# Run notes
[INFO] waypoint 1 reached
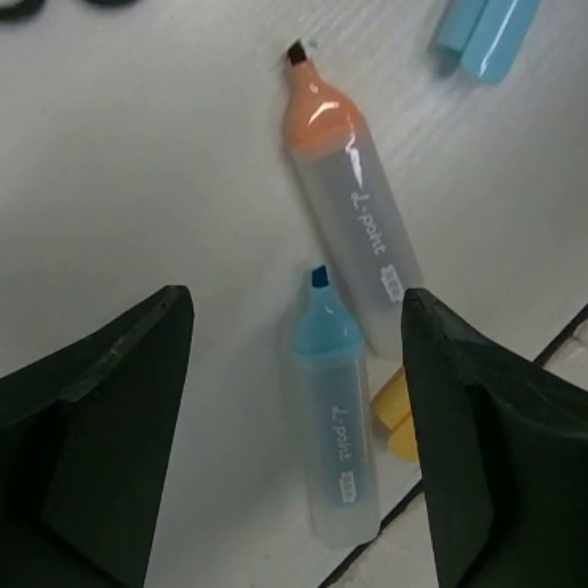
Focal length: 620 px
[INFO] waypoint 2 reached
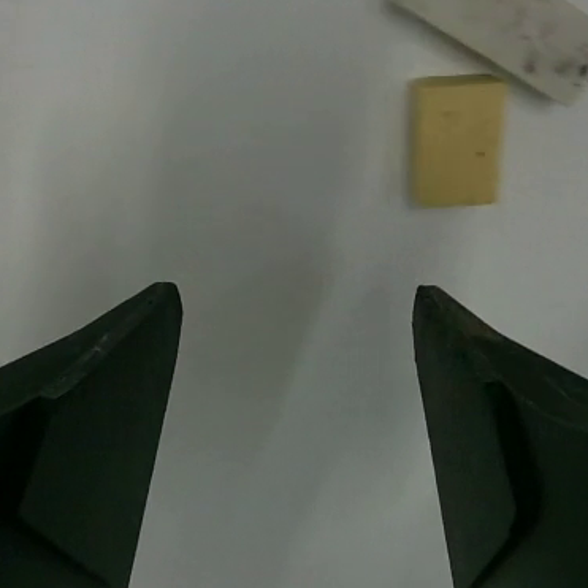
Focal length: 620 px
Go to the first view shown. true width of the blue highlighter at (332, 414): 0.9 in.
